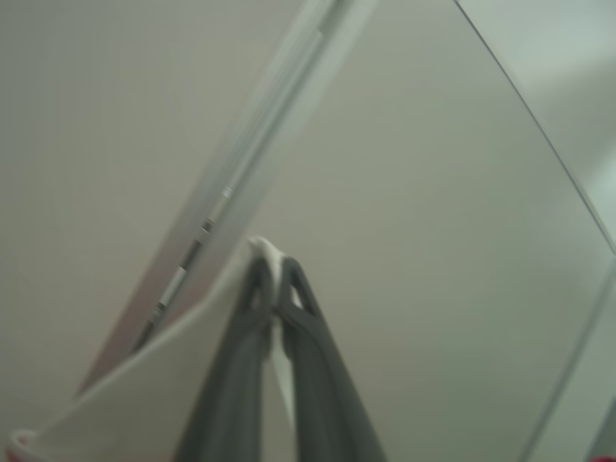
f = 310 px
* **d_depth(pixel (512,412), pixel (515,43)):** 17.6 cm.
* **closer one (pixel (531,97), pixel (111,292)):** Pixel (111,292).
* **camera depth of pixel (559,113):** 65.5 cm.
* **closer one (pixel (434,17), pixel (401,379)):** Pixel (434,17).
